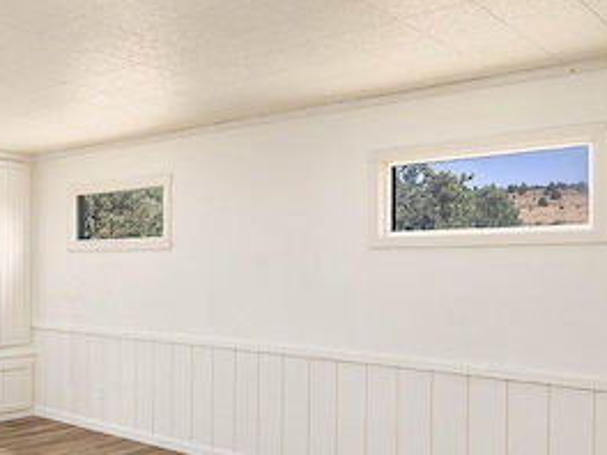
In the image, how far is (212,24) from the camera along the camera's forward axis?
10.7ft

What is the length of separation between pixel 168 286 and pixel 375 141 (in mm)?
2006

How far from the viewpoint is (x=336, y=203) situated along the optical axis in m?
4.90

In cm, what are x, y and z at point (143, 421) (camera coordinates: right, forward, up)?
(-128, 578, -156)

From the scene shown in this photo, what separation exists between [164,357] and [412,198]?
2299 millimetres

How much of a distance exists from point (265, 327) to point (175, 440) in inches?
48.9

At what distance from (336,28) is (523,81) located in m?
1.34

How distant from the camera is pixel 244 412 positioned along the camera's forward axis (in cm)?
521

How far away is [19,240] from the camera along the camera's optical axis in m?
6.57

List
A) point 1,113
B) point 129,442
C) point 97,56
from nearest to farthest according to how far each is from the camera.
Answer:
1. point 97,56
2. point 1,113
3. point 129,442

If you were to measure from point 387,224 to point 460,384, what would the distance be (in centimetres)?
106

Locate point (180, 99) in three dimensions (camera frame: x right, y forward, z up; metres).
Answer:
(-0.77, 4.66, 0.78)

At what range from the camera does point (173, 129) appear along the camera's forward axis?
5659 mm

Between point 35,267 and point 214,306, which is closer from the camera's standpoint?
point 214,306

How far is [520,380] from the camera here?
4142 mm

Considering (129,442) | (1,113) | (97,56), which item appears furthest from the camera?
(129,442)

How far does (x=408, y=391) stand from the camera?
4498mm

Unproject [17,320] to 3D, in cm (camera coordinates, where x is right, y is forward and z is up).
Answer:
(-261, 649, -84)

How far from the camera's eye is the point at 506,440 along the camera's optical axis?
416cm

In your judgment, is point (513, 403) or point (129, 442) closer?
point (513, 403)

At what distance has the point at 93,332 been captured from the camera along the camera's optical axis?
6180 millimetres

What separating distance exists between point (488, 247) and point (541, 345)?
594 mm

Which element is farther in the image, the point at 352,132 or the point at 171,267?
the point at 171,267
